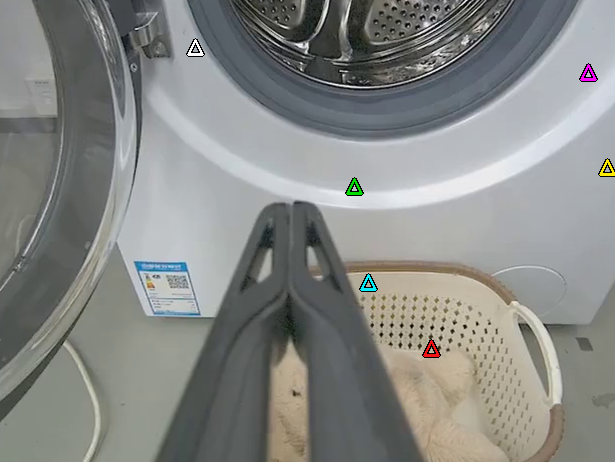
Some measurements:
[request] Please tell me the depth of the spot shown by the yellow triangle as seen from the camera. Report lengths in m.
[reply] 0.480 m from the camera.
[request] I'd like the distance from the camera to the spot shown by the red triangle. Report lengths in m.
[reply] 0.632 m or so.
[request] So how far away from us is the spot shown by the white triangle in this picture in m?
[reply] Looks like 0.439 m.
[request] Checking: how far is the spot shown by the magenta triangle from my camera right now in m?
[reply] Roughly 0.432 m from the viewpoint.
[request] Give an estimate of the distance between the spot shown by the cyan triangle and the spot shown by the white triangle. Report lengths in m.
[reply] Close to 0.328 m.
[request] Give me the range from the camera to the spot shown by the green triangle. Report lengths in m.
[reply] Close to 0.533 m.
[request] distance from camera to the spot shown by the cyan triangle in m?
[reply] About 0.591 m.
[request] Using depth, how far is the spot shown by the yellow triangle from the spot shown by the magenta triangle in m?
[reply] It comes to 0.103 m.
